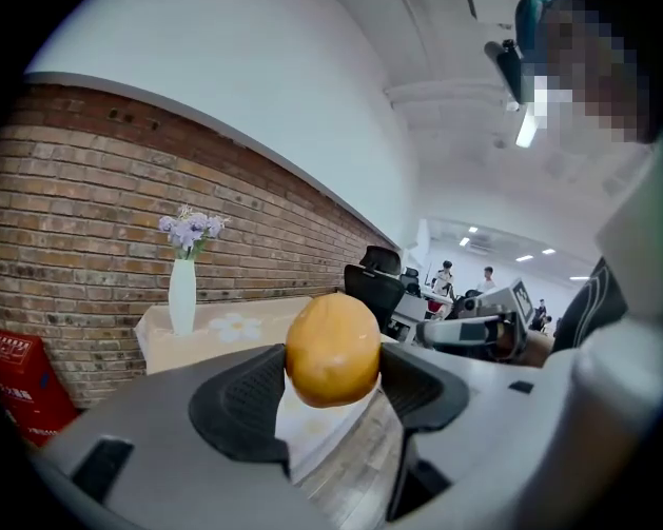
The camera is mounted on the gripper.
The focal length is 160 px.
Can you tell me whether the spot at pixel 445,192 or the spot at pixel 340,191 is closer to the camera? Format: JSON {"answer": "spot at pixel 340,191"}
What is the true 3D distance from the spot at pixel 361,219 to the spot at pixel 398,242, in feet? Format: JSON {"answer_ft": 4.2}
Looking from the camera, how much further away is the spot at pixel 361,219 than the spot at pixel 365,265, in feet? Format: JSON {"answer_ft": 0.7}
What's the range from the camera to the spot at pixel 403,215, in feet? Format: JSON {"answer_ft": 7.5}
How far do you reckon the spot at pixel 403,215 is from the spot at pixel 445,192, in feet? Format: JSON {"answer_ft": 3.5}
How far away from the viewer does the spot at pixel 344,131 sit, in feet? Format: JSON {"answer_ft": 2.9}
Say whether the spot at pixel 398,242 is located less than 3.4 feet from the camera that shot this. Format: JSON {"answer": false}
